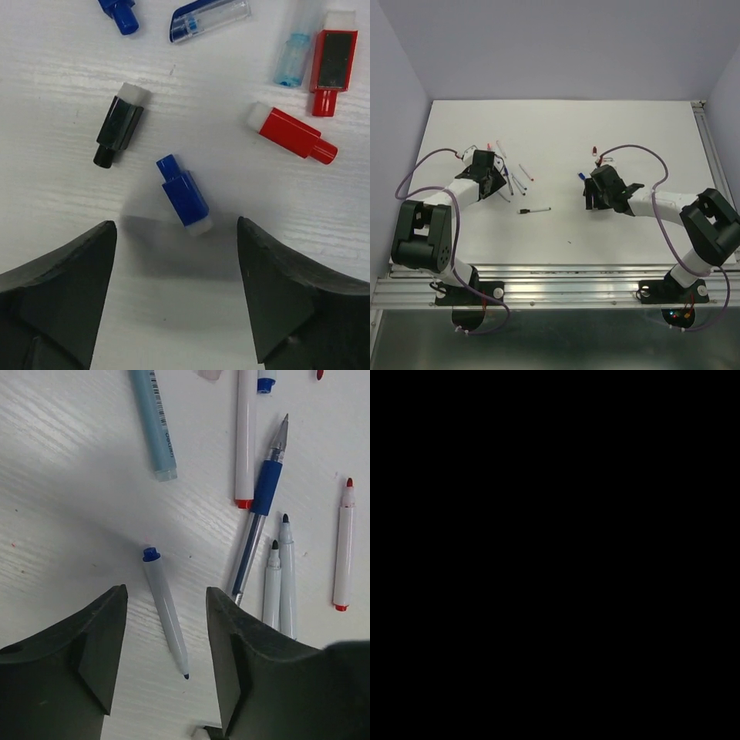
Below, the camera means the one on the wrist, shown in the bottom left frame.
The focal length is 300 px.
Q: The blue-gripped pen at (262,501): how far in front of the fingers, along the direction the hand points (meters)?
A: 0.047 m
Q: How far laterally do the gripper fingers have to travel to be aligned with the pale blue barrel at (155,424) (meters)?
A: 0.004 m left
Q: What's the camera depth reading for the slim white pen at (165,609) (meters)?
A: 0.175 m
Q: Compared with the jaws, is the blue-gripped pen at (262,501) on the left or the right?
A: right
Q: Does the red-tipped pen at (344,551) appear on the left or right relative to the tool tip?
A: right
